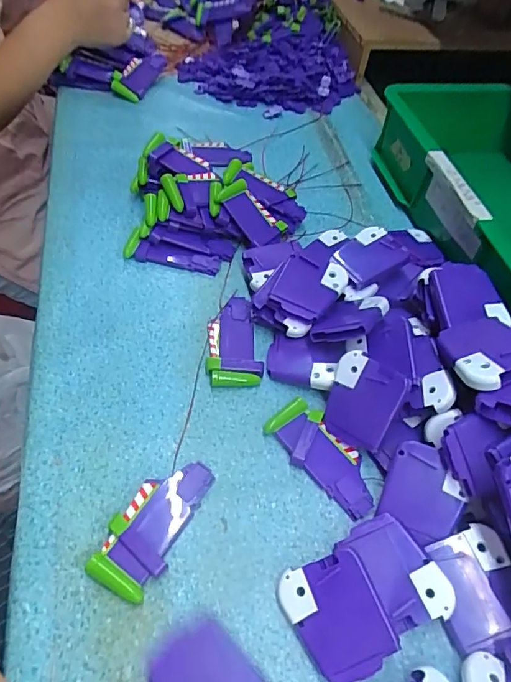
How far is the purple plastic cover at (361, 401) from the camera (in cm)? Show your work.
Edges: (381, 364), (340, 440)
Physical size ≈ 6.1 cm
Apparent size = √((381 - 340)² + (440 - 364)²) = 86 px
Focal length ≈ 480 px
Depth = focal length · physical size / apparent size = 480 · 6.1 / 86 = 34.0 cm
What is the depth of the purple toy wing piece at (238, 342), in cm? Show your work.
Edges: (235, 295), (234, 387)
Physical size ≈ 7.6 cm
Apparent size = √((235 - 234)² + (387 - 295)²) = 92 px
Depth = focal length · physical size / apparent size = 480 · 7.6 / 92 = 39.7 cm
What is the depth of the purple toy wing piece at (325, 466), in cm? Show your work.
Edges: (278, 410), (372, 509)
Physical size ≈ 9.6 cm
Apparent size = √((372 - 278)² + (509 - 410)²) = 137 px
Depth = focal length · physical size / apparent size = 480 · 9.6 / 137 = 33.6 cm
